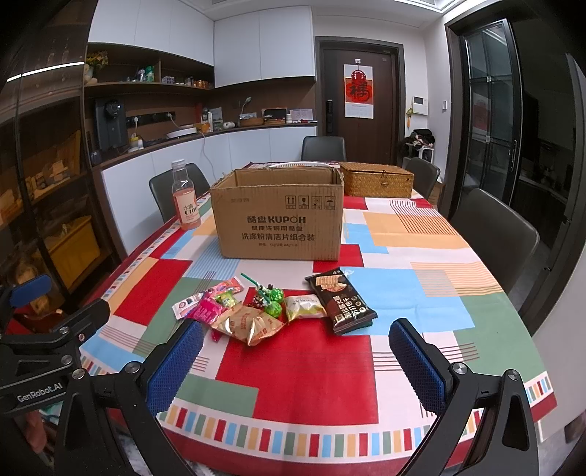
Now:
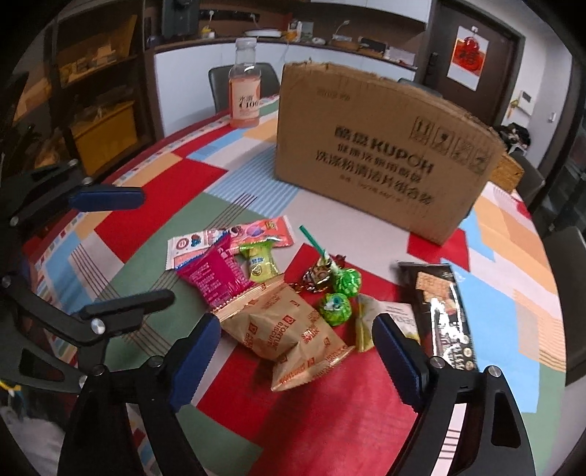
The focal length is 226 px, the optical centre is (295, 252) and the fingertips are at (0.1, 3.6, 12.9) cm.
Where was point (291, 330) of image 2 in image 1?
[249, 318]
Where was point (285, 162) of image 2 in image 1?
[226, 246]
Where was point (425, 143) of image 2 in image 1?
[295, 208]
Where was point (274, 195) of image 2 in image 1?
[226, 267]
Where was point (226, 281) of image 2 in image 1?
[214, 310]
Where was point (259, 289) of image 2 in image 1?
[230, 310]
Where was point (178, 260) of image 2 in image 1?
[183, 312]
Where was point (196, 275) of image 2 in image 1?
[197, 313]
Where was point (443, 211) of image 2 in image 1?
[324, 240]
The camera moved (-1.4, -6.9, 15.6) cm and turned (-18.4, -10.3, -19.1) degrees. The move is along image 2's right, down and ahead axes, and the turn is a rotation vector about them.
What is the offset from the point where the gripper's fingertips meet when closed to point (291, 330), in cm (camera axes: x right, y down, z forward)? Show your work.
Match in image 1: (249, 318)
Lens distortion: small
With the camera's turn undone = (249, 318) rotated by (18.4, 10.3, 19.1) degrees = (284, 233)
Parallax in y = 233 − 330 = -97 px
Pixels from centre = 233 − 252 = -19 px
Depth = (focal length × move down − pixels from centre × move ahead) / parallax = (226 × (-6.9) − (-19) × 15.6) / (-97) = (-1559.4 − (-296.4)) / (-97) = -1263 / (-97) = 13.0 cm
Right of the camera ≈ -0.3 cm
Down from the camera ≈ 4.7 cm
From the fingertips = (right, down, depth) − fingertips = (-0.3, 4.7, 13.0) − (0.1, 3.6, 12.9) = (-0.4, 1.1, 0.1) cm
If I closed now, would that point be between the fingertips? maybe
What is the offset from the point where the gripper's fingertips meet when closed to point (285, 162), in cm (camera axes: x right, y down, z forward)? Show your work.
Match in image 1: (226, 246)
Lens distortion: small
With the camera's turn undone = (226, 246) rotated by (18.4, 10.3, 19.1) degrees = (283, 156)
Parallax in y = 156 − 162 = -6 px, too small to triangulate
Depth by eye ≈ 25.3 cm
Right of the camera ≈ -1.2 cm
Down from the camera ≈ -10.7 cm
From the fingertips = (right, down, depth) − fingertips = (-1.2, -10.7, 25.3) − (0.1, 3.6, 12.9) = (-1.3, -14.3, 12.4) cm
If I closed now, would that point be between the fingertips? no
